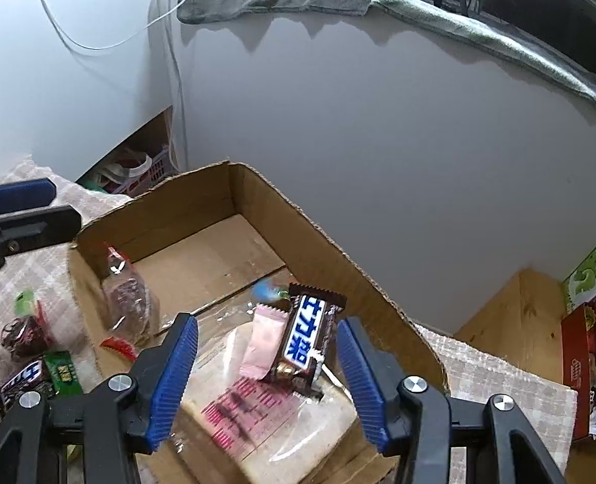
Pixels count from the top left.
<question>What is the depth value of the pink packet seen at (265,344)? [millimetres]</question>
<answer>191mm</answer>
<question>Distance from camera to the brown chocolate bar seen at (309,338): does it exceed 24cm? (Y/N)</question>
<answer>N</answer>
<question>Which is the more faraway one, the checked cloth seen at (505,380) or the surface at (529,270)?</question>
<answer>the surface at (529,270)</answer>
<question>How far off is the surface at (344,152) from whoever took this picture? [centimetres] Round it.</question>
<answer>65cm</answer>
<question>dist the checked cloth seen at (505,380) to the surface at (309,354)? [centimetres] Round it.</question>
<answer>20cm</answer>
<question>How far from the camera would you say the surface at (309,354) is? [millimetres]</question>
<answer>176mm</answer>
